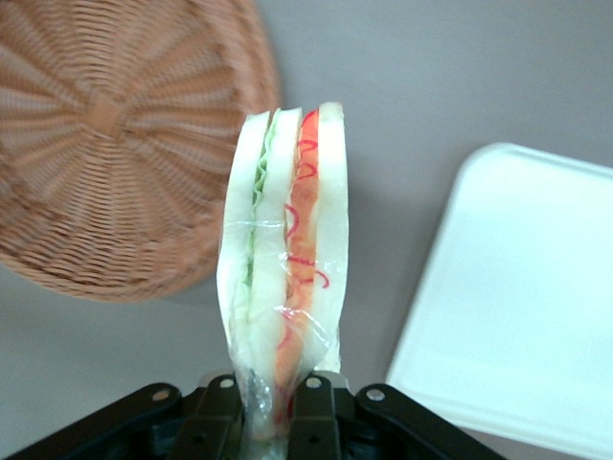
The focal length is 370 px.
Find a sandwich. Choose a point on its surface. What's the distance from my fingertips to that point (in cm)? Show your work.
Where the fingertips would meet: at (281, 354), depth ≈ 16.3 cm
Sandwich: at (284, 279), depth ≈ 13.2 cm
Ahead = object depth − fingertip depth = 13.2 − 16.3 = -3.1 cm
Right of the fingertips ≈ 0.4 cm
Down from the fingertips ≈ -3.7 cm
Total distance = √(ahead² + right² + down²) = √((-3.1)² + 0.4² + (-3.7)²) = 4.8 cm
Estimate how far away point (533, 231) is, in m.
0.31
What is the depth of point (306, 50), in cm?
28.8
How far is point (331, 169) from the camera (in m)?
0.15
